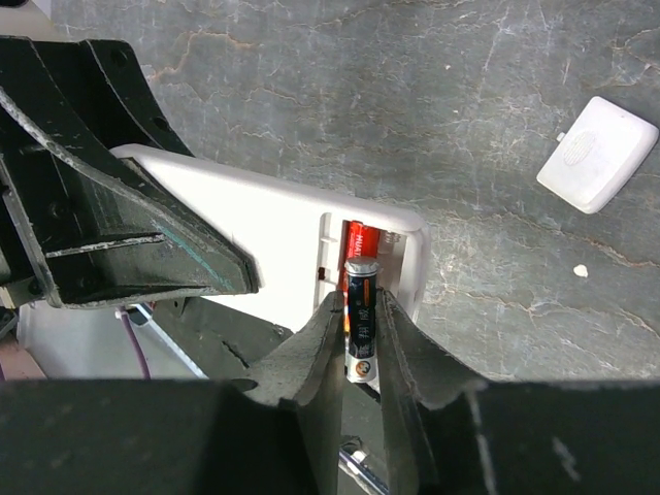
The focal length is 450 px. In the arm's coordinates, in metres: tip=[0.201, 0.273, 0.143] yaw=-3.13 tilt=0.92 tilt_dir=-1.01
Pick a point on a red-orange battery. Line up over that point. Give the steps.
Red-orange battery: at (362, 236)
Where the gripper would land: (494, 251)
Error right in the image ≈ 0.003 m
Error up in the image ≈ 0.022 m
Image right, in the arm's axes = (cos(yaw), sin(yaw)) = (cos(-3.13), sin(-3.13)) = (-1.000, -0.012)
Image up, in the arm's axes = (-sin(yaw), cos(yaw)) = (0.012, -1.000)
Move = error right × image right + error up × image up = 0.003 × (-1.000, -0.012) + 0.022 × (0.012, -1.000) = (-0.003, -0.022) m
Goal = tip + move = (0.201, 0.273) + (-0.003, -0.022) = (0.198, 0.251) m
Length of the move = √((-0.003)² + (-0.022)²) = 0.022 m
Lined up to begin with (within 0.02 m)? 0.022 ≥ 0.02, so no
